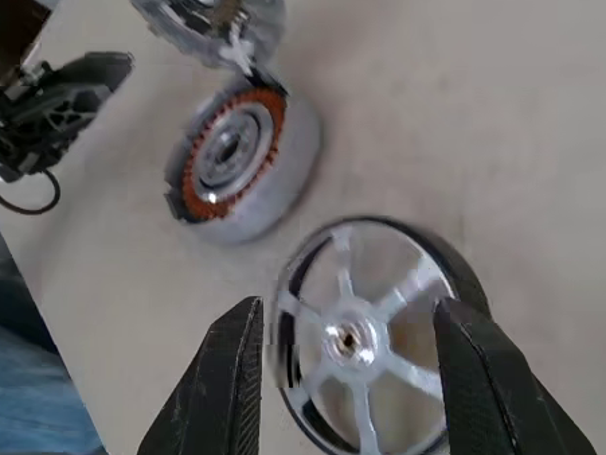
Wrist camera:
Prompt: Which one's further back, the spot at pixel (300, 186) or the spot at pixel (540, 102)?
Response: the spot at pixel (300, 186)

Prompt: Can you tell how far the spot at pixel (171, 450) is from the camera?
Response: 65 millimetres

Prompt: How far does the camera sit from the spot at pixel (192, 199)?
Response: 280 millimetres

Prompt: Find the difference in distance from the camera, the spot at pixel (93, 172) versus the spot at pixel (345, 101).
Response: 158 millimetres

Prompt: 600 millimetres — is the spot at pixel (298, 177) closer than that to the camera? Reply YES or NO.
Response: YES

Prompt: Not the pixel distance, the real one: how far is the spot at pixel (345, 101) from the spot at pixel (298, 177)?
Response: 42 millimetres

